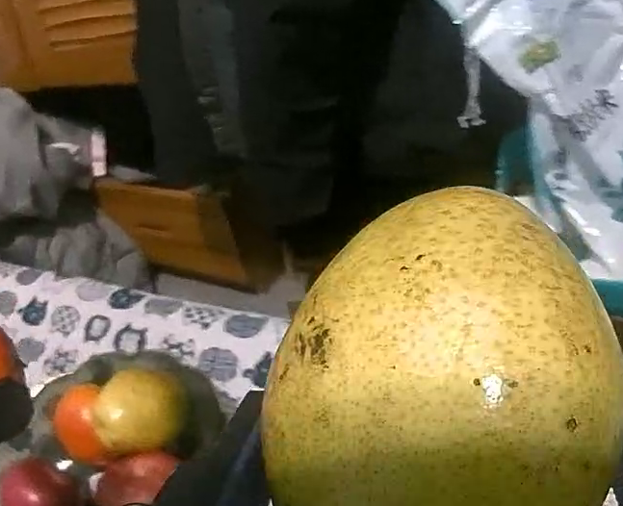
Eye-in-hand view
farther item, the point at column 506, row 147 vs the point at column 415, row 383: point at column 506, row 147
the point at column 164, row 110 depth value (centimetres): 76.2
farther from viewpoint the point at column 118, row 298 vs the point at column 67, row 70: point at column 67, row 70
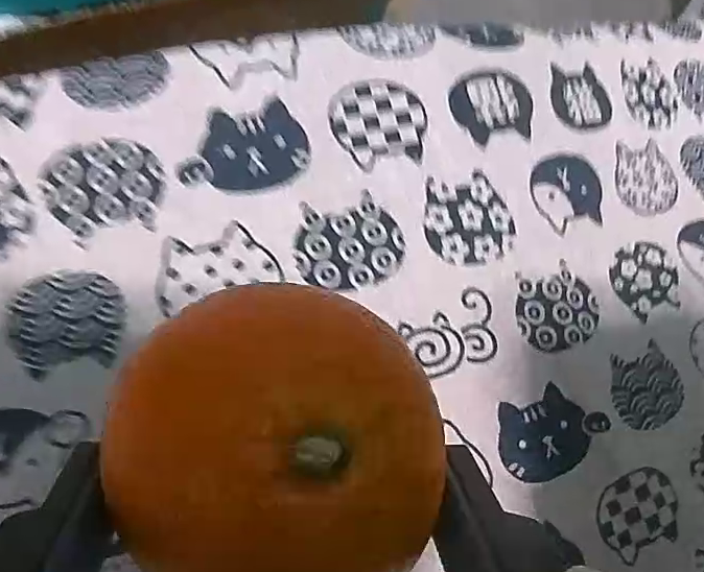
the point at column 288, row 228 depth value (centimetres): 22.2
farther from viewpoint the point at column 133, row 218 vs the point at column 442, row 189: point at column 442, row 189
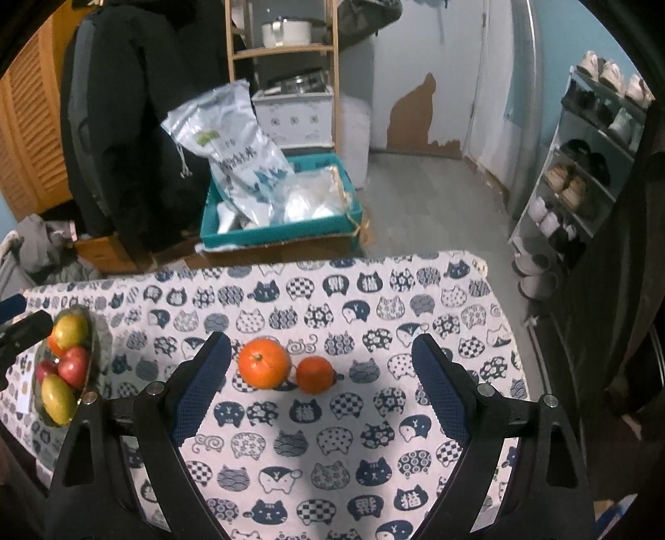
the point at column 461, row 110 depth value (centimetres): 125.1
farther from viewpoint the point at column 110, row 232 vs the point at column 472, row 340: point at column 110, row 232
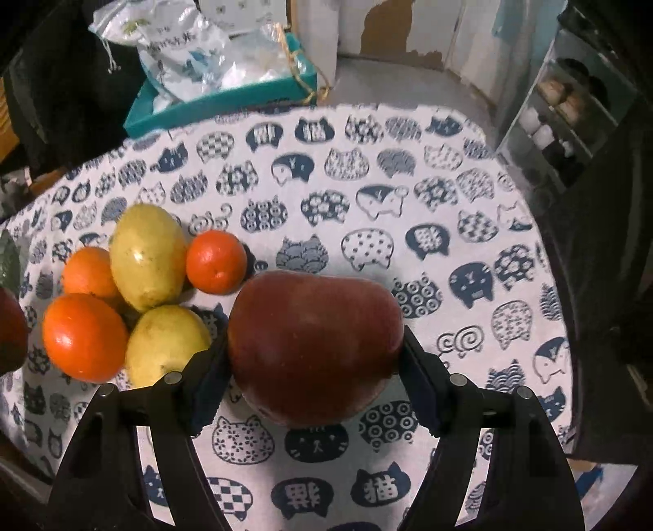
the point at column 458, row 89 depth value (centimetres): 102.6
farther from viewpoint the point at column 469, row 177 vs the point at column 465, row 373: point at column 469, row 177
